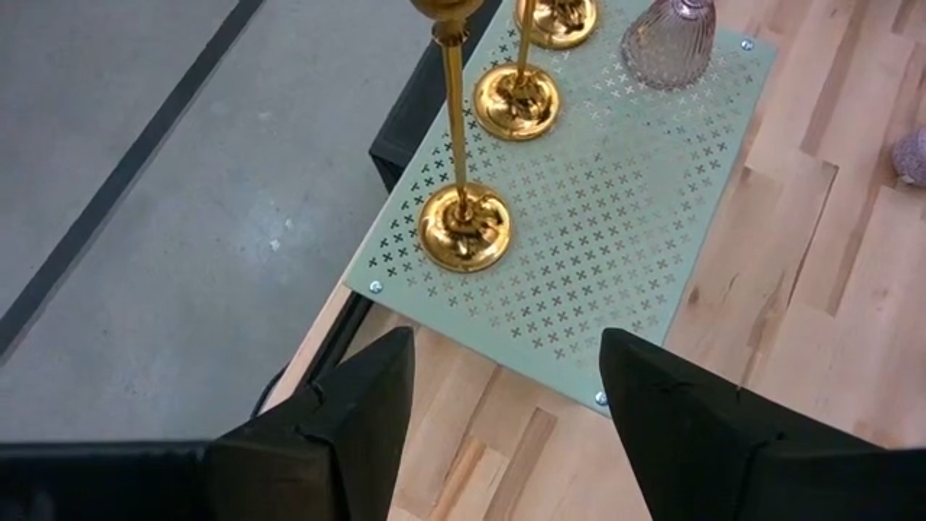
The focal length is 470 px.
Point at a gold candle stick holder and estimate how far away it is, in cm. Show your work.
Pixel: (515, 96)
Endpoints: (489, 131), (544, 71)
Size in pixels = √((544 − 489)² + (131 − 71)²) = 81 px
Actual size ≈ 6.1 cm
Depth = focal length × actual size ÷ size in pixels = 470 × 6.1 ÷ 81 = 35.4 cm
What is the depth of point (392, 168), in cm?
106.0
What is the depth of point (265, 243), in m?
1.354
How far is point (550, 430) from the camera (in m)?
0.433
